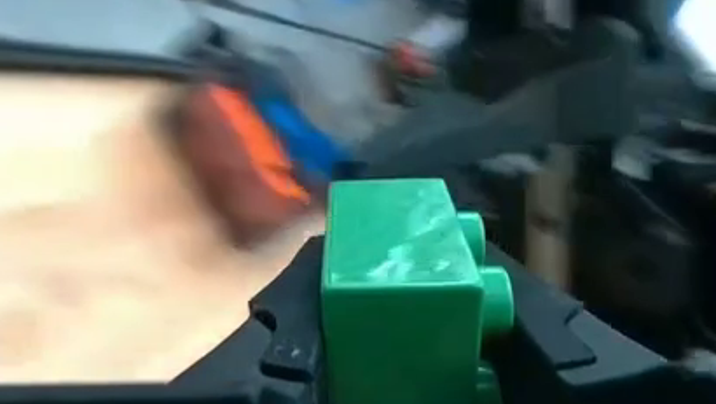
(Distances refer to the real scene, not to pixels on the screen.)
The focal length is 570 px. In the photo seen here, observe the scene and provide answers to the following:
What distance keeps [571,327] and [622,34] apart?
102 mm

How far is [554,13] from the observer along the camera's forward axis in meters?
0.165

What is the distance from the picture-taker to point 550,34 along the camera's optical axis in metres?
0.163

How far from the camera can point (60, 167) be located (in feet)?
1.415

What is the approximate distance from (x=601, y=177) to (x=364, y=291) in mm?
121

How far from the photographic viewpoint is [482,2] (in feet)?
0.593

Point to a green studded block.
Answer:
[404,312]

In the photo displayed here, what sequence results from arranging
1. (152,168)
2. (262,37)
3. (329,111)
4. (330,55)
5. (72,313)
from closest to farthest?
(72,313), (152,168), (329,111), (262,37), (330,55)

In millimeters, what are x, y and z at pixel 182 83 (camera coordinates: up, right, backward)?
(118, -174, -551)

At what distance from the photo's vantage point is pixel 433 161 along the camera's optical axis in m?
0.133

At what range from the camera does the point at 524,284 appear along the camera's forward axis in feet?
0.275

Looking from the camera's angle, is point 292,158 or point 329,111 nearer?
point 292,158

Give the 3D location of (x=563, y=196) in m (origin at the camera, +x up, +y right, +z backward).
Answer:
(0.002, 0.060, -0.167)

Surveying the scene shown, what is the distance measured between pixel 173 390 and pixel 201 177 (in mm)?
546

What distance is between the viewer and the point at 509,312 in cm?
7.3

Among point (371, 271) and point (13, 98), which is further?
point (13, 98)

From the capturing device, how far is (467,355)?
71mm

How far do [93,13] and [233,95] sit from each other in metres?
1.594
